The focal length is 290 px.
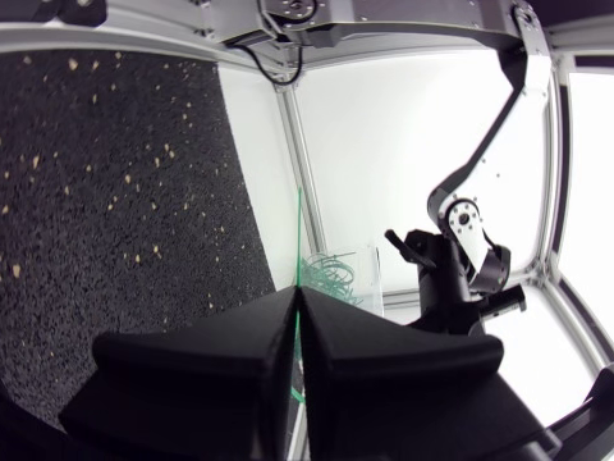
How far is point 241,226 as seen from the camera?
35.7cm

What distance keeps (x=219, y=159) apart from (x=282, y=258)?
280 millimetres

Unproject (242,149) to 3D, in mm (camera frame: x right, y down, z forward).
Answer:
(-96, -121, 414)

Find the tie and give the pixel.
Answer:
(298, 231)

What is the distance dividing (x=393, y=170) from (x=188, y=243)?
0.615m

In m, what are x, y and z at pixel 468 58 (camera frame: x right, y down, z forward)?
(0.420, -0.435, 0.566)

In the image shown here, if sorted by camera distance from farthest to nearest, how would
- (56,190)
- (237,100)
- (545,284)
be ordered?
1. (545,284)
2. (237,100)
3. (56,190)

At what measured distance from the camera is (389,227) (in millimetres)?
804

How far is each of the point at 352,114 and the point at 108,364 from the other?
73.4cm

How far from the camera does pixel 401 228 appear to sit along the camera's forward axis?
801 mm

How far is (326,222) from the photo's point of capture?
2.697 ft

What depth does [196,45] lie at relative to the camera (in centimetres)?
22.9

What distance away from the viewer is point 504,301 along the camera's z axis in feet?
0.721

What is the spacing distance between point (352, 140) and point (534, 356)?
77.2cm

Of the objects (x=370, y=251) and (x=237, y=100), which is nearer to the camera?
(x=237, y=100)

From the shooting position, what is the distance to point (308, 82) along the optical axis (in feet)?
2.168

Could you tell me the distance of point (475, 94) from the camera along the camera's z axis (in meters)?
0.607

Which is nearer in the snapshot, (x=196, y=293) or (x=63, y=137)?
(x=63, y=137)
